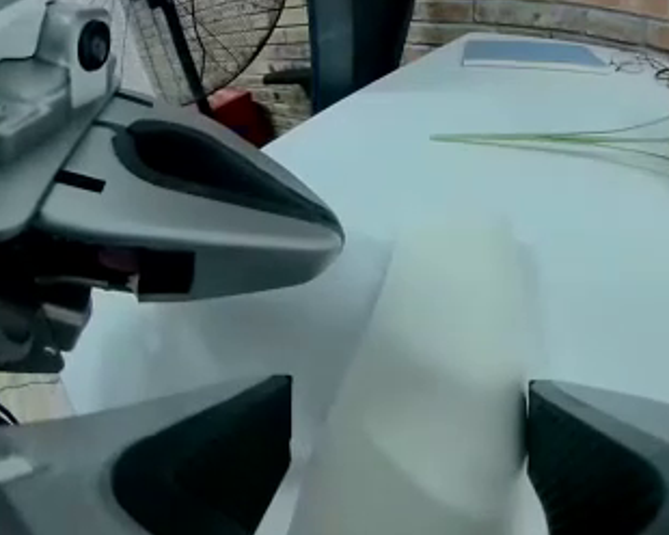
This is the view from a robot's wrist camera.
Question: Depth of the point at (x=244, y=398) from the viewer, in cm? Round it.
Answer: It's roughly 8 centimeters from the lens.

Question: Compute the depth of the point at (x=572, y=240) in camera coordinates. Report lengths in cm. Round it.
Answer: It's about 15 centimeters away.

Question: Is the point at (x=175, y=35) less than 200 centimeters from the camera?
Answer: yes

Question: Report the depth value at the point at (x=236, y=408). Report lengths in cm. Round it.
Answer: 7 centimeters, roughly.

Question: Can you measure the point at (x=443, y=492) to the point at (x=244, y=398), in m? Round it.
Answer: Around 0.06 meters.

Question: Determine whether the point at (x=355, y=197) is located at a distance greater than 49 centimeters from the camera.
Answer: no

